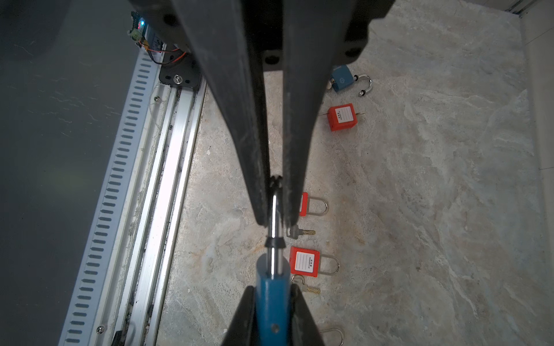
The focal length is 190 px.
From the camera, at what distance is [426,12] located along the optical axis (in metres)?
0.453

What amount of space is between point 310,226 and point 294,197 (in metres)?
0.294

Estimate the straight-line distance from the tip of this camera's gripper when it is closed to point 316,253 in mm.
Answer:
249

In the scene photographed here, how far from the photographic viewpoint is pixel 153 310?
11.99 inches

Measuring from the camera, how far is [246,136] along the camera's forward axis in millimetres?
62

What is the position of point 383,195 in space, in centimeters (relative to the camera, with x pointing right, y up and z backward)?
(22.4, -1.6, -37.3)

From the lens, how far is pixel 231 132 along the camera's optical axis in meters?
0.062

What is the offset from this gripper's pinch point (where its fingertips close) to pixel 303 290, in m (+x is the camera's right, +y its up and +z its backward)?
(0.064, -0.113, -0.234)

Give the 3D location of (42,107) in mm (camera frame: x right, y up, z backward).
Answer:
(-382, 129, -331)

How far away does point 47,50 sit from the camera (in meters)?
0.348

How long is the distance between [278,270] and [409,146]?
1.458 feet

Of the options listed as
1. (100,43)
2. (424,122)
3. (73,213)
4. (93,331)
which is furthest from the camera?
(424,122)

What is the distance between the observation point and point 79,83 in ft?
1.128

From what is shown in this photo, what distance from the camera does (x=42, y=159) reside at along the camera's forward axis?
0.319 metres

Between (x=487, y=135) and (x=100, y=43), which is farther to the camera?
(x=487, y=135)

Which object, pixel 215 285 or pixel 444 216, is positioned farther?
pixel 444 216

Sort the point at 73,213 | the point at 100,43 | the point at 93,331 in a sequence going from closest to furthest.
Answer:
the point at 93,331 → the point at 73,213 → the point at 100,43

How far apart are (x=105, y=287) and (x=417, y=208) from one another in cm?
55.7

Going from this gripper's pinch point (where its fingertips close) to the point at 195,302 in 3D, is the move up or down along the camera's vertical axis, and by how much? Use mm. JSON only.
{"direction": "down", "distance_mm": 123}

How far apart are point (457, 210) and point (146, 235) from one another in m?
0.582

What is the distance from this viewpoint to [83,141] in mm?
329

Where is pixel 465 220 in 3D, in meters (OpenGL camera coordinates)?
(0.391, -0.062, -0.382)

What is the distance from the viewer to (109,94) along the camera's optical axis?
346 mm

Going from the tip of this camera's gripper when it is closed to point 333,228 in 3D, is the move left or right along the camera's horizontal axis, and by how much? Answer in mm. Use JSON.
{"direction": "right", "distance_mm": 121}

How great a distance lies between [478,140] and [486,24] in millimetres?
284

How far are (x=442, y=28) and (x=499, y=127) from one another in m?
0.245

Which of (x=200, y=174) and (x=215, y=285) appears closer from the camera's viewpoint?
(x=215, y=285)
